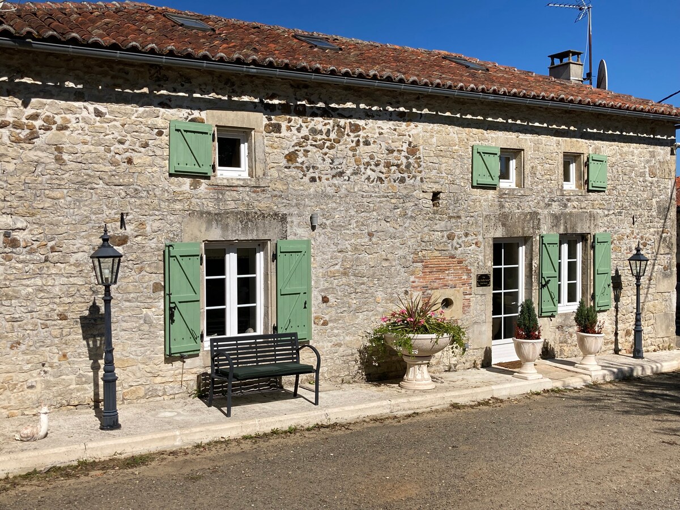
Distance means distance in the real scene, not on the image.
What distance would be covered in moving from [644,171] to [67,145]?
31.1 ft

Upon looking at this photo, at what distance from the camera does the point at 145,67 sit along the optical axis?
7.35 m

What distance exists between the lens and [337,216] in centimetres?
858

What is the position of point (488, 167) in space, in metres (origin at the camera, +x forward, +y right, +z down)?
(9.72, 2.19, -1.29)

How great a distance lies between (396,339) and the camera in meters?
8.29

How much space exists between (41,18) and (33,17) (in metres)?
0.09

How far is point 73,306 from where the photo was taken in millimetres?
7062

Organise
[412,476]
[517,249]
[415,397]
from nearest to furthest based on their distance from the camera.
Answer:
[412,476] < [415,397] < [517,249]

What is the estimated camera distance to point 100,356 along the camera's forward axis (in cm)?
723

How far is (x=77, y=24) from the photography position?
742 cm

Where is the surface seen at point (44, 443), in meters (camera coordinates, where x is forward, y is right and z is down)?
(5.93, -2.66, 1.69)

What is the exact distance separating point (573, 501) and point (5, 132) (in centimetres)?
632

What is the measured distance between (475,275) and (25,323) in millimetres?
5989

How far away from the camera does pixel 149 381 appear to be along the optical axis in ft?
24.5

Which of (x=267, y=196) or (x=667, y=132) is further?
(x=667, y=132)

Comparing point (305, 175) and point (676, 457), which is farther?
point (305, 175)

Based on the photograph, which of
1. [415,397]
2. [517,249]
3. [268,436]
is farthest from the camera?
[517,249]

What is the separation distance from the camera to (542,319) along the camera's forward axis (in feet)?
34.1

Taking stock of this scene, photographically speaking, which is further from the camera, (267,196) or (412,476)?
(267,196)

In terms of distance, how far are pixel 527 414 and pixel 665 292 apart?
577 centimetres

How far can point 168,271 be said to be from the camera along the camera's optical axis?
24.3ft

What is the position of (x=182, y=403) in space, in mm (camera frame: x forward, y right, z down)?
(7484, -1793, 1683)

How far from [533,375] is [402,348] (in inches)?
83.5
